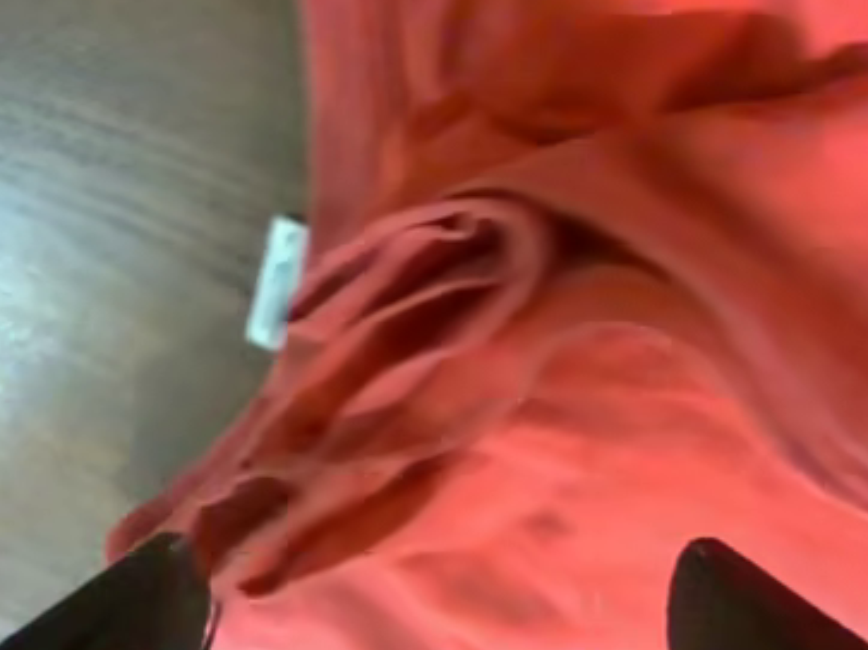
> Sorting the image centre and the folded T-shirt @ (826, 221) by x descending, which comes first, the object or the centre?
the object
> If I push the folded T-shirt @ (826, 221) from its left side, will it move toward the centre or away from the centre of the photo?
away from the centre
